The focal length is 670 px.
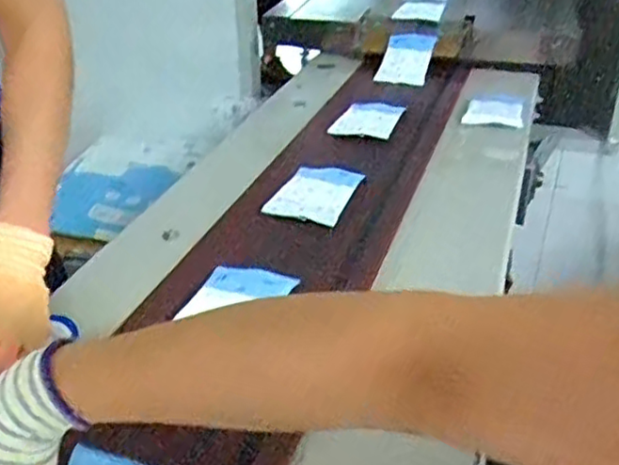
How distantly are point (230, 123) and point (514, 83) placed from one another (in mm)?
579

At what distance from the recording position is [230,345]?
36.0 centimetres

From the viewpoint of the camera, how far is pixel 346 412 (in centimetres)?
34.1

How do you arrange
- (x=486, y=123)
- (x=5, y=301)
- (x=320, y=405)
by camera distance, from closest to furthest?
1. (x=320, y=405)
2. (x=5, y=301)
3. (x=486, y=123)

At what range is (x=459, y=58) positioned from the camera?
3.734ft

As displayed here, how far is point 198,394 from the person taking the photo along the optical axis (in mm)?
363

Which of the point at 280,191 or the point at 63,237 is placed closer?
the point at 280,191

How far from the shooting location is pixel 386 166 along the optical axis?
95.8 centimetres

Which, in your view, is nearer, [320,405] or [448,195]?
[320,405]

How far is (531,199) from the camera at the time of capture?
3.983 feet

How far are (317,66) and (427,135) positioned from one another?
24.9 centimetres

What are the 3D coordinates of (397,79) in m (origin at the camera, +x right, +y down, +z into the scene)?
(0.154, -0.268, 1.186)

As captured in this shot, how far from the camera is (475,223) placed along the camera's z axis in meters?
1.123

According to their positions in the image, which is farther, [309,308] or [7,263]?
[7,263]

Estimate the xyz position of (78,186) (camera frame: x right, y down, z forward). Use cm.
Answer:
(-42.4, -8.4, 123.2)

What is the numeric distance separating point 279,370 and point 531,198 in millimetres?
962

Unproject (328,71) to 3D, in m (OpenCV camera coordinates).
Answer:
(0.032, -0.266, 1.115)

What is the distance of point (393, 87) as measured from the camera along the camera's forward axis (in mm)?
1191

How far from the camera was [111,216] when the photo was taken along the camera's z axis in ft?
4.044

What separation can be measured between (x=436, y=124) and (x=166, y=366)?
74.0 centimetres

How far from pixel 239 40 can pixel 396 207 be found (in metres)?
0.633

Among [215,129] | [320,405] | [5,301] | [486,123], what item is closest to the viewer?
[320,405]

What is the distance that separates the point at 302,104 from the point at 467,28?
31.4cm
